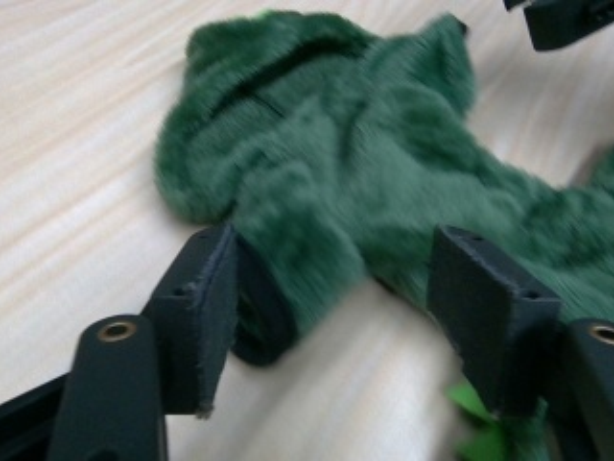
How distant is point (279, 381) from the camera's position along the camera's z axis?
15.3 centimetres

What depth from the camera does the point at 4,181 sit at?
182mm

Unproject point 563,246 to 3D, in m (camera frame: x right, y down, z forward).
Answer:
(0.098, 0.006, 0.160)

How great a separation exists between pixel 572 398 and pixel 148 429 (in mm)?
60

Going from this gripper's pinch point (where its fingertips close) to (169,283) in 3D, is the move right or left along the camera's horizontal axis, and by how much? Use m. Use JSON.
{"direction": "left", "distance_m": 0.032}

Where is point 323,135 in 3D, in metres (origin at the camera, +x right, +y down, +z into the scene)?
(0.006, -0.038, 0.166)

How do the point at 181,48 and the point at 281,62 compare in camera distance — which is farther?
the point at 181,48

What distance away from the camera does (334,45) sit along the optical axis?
219 millimetres

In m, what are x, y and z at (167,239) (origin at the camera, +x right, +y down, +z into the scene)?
(-0.060, 0.004, 0.178)

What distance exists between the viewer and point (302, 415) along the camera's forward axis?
0.486ft

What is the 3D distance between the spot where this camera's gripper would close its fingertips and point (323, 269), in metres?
0.009

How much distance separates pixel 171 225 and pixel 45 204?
2.21 inches

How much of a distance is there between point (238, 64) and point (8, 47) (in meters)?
0.143

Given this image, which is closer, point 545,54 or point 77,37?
point 77,37

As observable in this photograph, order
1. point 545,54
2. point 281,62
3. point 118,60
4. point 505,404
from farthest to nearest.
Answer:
point 545,54, point 118,60, point 281,62, point 505,404

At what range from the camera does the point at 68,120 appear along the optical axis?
0.205 meters

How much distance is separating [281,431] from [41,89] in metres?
0.206

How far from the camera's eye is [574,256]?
159mm

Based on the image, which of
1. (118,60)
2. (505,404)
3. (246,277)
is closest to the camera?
(505,404)

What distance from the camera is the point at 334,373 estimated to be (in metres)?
0.157

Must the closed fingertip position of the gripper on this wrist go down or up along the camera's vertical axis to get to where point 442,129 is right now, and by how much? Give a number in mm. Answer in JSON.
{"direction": "up", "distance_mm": 47}

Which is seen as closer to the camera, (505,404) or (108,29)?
(505,404)

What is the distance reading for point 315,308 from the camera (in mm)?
122

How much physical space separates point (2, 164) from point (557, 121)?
0.302m

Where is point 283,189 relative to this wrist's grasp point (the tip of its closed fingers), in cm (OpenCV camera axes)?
(-1.5, -2.1, 2.0)

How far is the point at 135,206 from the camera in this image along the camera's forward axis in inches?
7.24
